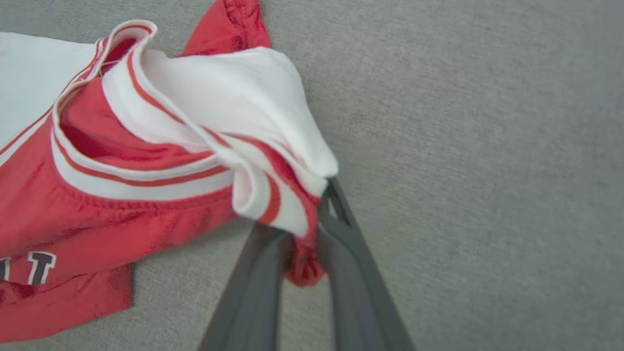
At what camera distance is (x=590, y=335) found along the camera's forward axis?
6.45 inches

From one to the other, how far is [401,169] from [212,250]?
0.407 feet

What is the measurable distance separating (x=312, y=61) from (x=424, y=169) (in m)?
0.11

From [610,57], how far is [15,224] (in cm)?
36.2

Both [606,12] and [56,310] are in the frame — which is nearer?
[56,310]

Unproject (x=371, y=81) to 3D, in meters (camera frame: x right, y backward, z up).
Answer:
(0.040, -0.210, 0.064)

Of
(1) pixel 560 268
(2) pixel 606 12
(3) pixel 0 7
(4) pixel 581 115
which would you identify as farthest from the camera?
(3) pixel 0 7

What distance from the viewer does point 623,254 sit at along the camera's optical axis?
17.3 centimetres

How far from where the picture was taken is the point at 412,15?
22.6 centimetres

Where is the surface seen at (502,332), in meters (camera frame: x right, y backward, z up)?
(0.100, -0.168, -0.083)

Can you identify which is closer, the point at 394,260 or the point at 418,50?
the point at 394,260

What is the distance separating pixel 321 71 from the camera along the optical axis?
215mm

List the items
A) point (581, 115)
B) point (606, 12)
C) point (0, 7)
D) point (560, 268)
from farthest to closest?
1. point (0, 7)
2. point (606, 12)
3. point (581, 115)
4. point (560, 268)

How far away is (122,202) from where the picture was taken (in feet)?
0.41

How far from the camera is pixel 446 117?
0.20m

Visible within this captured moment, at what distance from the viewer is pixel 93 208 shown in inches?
5.02

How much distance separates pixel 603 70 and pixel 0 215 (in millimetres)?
359

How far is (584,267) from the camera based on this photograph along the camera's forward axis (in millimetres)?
172

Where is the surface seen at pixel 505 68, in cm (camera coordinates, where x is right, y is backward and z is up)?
(13.0, -20.8, 7.2)

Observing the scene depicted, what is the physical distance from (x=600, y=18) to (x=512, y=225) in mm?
178

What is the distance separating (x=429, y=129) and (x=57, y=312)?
0.25 metres

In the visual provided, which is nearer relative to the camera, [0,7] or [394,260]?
[394,260]

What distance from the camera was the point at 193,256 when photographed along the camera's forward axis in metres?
0.19
